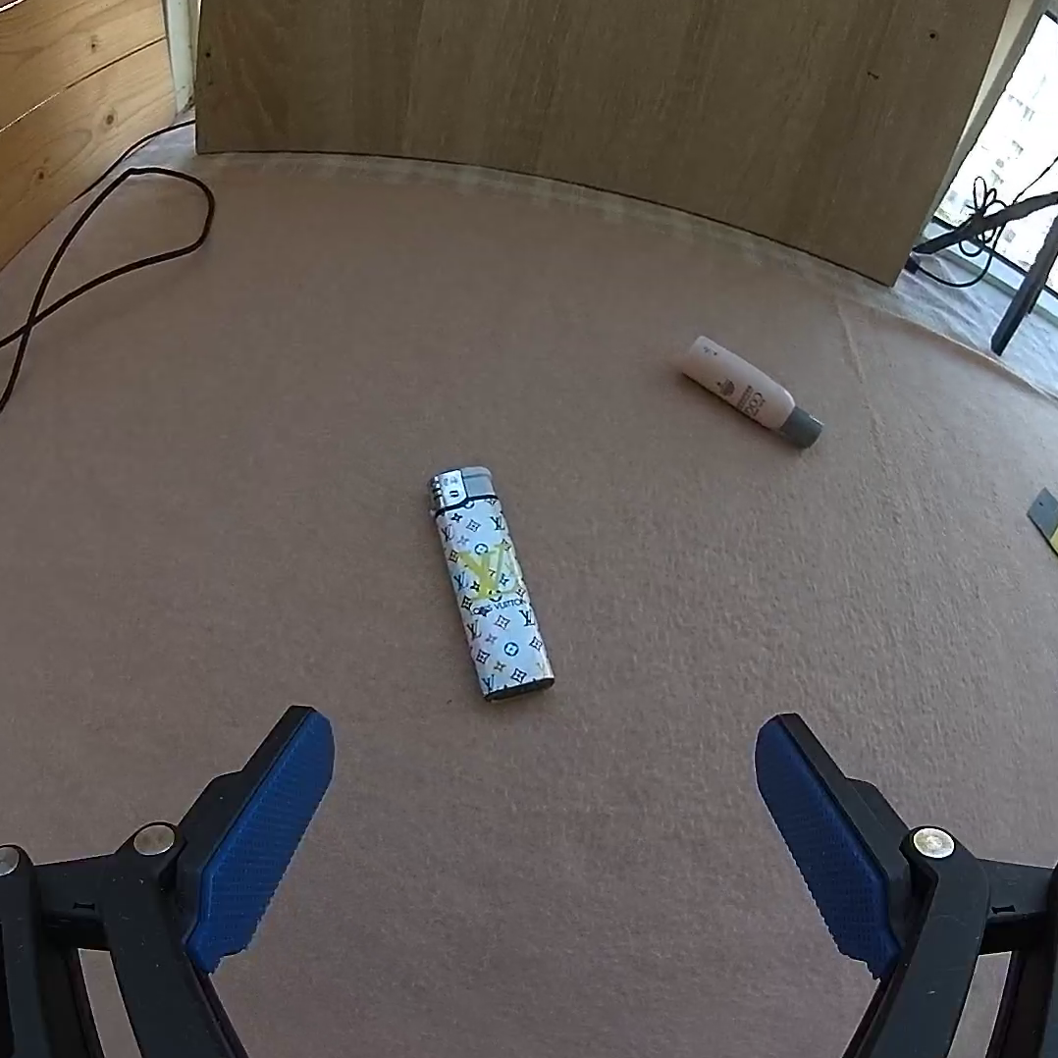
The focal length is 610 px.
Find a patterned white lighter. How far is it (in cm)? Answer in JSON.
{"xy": [491, 581], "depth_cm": 19.3}
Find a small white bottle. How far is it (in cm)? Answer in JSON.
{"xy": [749, 390], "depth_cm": 25.7}
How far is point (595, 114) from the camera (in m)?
0.32
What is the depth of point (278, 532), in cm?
19.9
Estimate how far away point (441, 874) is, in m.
0.15
